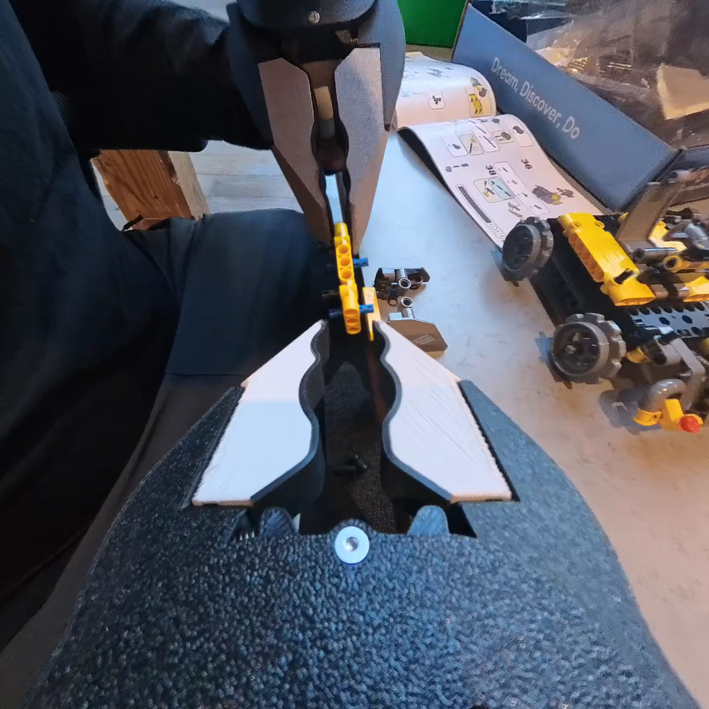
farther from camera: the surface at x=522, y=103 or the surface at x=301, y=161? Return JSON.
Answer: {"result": "surface at x=522, y=103"}
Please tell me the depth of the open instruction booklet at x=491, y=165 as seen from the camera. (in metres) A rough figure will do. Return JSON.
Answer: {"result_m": 0.28}
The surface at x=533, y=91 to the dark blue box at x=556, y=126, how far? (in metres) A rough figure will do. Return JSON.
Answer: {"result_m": 0.05}
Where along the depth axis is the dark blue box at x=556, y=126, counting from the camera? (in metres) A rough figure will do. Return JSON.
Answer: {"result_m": 0.30}
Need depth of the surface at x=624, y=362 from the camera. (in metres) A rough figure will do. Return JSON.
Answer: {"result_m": 0.19}
